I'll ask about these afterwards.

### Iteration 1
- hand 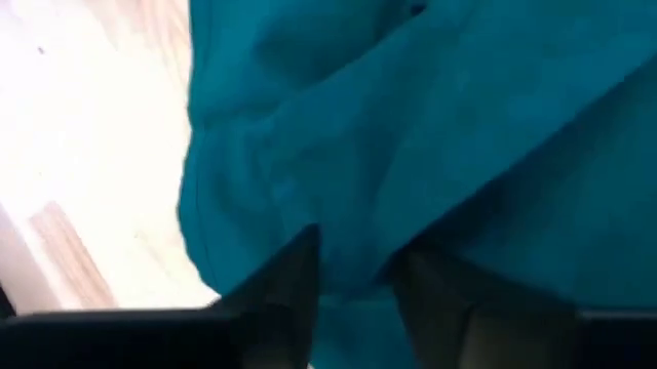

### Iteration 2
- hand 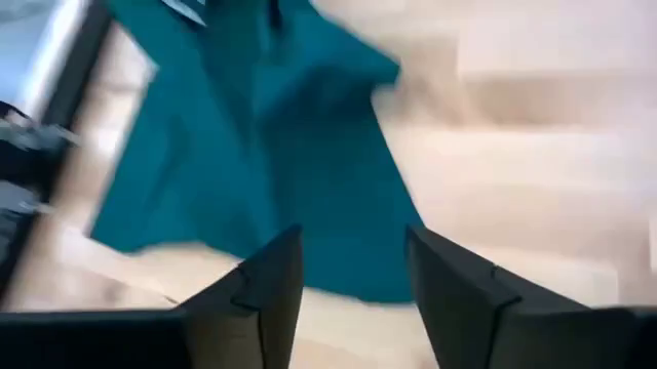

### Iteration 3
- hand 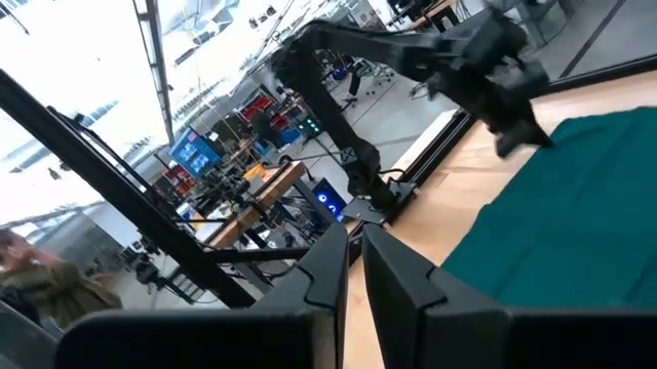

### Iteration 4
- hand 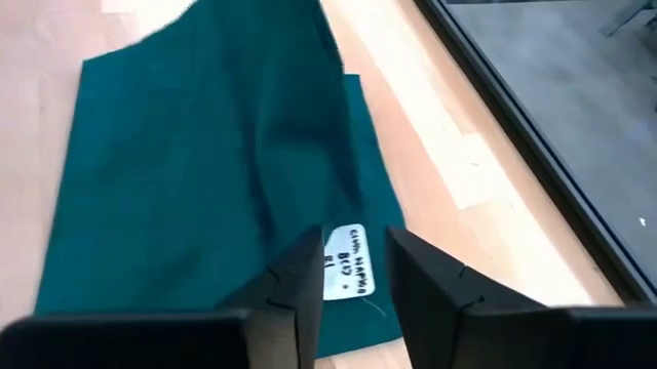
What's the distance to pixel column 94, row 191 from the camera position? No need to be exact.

~210 mm.

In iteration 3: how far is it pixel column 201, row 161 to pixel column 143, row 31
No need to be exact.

~1271 mm.

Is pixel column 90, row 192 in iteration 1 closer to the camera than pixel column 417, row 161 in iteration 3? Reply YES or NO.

YES.

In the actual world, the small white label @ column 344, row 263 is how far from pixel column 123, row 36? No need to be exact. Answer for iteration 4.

~258 mm.

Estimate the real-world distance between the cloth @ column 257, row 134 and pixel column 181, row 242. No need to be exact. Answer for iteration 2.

~139 mm.

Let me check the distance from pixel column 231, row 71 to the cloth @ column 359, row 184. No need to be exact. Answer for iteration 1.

~70 mm.

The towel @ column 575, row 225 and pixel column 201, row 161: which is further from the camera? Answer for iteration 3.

Pixel column 201, row 161.

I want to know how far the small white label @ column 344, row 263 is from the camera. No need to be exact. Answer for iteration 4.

~225 mm.

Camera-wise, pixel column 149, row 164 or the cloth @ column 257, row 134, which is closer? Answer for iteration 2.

The cloth @ column 257, row 134.

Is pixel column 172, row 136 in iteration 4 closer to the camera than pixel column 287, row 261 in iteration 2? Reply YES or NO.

NO.

